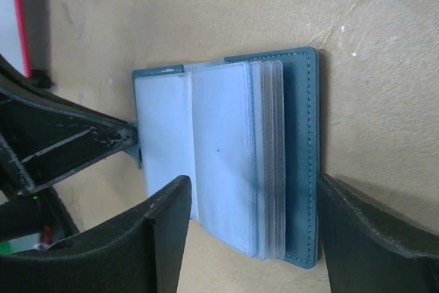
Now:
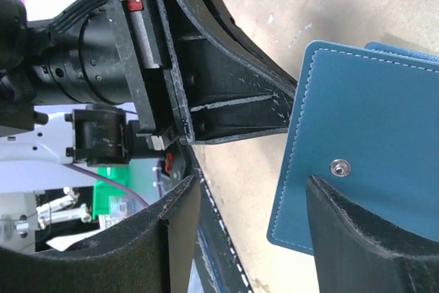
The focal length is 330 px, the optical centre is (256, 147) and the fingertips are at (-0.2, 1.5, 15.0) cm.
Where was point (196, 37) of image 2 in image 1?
[5, 101]
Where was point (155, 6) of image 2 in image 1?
out of view
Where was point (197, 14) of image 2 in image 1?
[0, 83]
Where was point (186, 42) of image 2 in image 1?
out of view
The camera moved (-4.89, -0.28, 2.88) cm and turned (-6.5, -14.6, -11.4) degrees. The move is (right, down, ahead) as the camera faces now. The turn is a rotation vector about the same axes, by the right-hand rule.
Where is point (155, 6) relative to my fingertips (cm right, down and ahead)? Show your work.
Match in image 1: out of view, so can't triangulate
Estimated depth ≈ 15.9 cm
Right of the camera = (x - centre x) · depth / focal length = (155 - 256) · 15.9 / 330 = -4.9 cm
Down from the camera = (y - centre y) · depth / focal length = (6 - 147) · 15.9 / 330 = -6.8 cm
From the fingertips = (right, down, depth) - fingertips = (-4.9, -6.8, 15.9) - (-0.2, 1.5, 15.0) = (-4.7, -8.3, 0.9) cm
Is that point where the fingertips would close? no
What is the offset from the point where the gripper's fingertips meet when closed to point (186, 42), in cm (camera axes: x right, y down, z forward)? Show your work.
Match in image 1: out of view, so can't triangulate
Estimated depth ≈ 17.4 cm
Right of the camera = (x - centre x) · depth / focal length = (186 - 256) · 17.4 / 330 = -3.7 cm
Down from the camera = (y - centre y) · depth / focal length = (42 - 147) · 17.4 / 330 = -5.5 cm
From the fingertips = (right, down, depth) - fingertips = (-3.7, -5.5, 17.4) - (-0.2, 1.5, 15.0) = (-3.5, -7.0, 2.4) cm
Is that point where the fingertips would close? no
